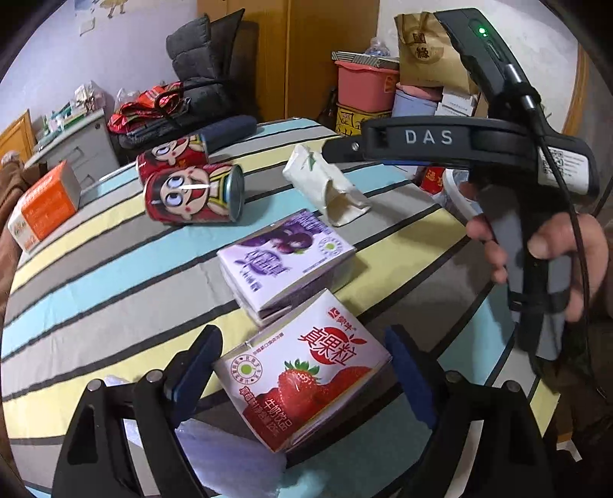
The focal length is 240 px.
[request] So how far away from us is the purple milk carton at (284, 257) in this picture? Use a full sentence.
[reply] The range from the camera to the purple milk carton at (284, 257) is 13.3 cm.
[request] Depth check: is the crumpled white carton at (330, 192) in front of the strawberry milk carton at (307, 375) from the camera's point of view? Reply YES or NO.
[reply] NO
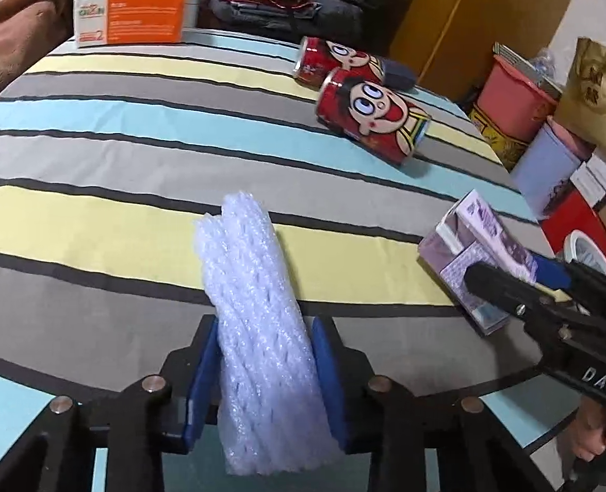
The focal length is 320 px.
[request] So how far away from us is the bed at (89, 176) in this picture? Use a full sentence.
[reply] The range from the camera to the bed at (89, 176) is 14.5 cm.
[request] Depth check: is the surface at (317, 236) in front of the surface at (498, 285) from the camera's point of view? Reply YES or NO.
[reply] NO
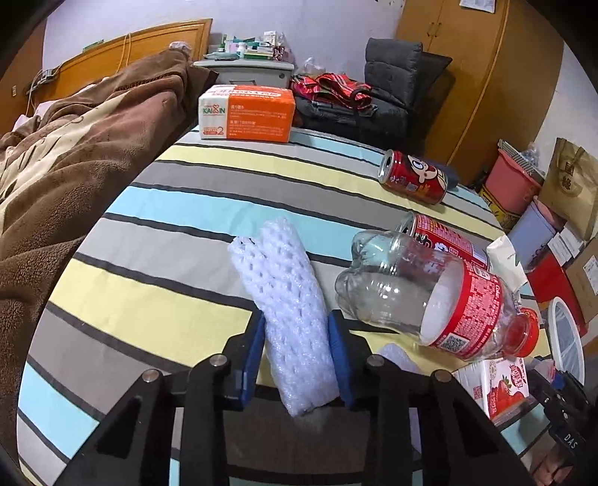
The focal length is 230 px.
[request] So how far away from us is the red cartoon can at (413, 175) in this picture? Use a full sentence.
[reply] The range from the camera to the red cartoon can at (413, 175) is 23.6 cm.
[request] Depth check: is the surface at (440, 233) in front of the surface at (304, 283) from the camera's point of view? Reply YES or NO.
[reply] NO
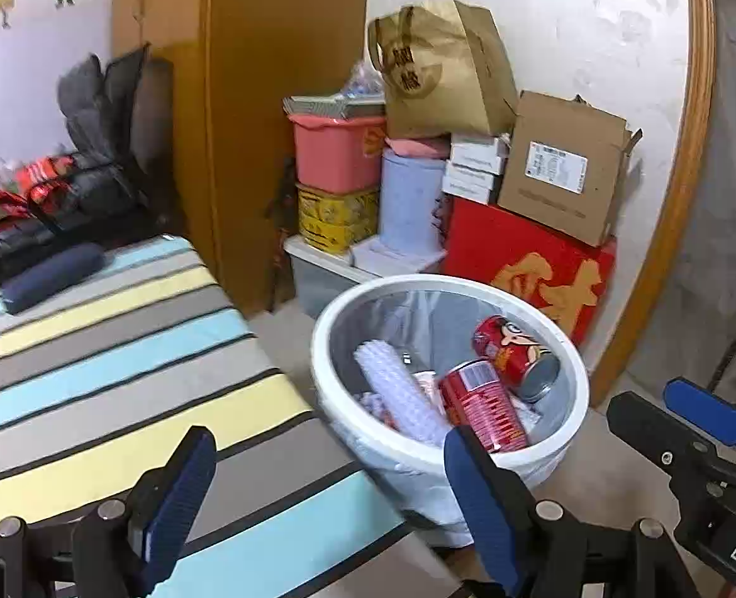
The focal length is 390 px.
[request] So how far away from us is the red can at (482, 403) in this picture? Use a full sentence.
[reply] The range from the camera to the red can at (482, 403) is 27.1 cm.
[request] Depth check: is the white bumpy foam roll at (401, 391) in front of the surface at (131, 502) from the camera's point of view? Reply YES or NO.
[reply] NO
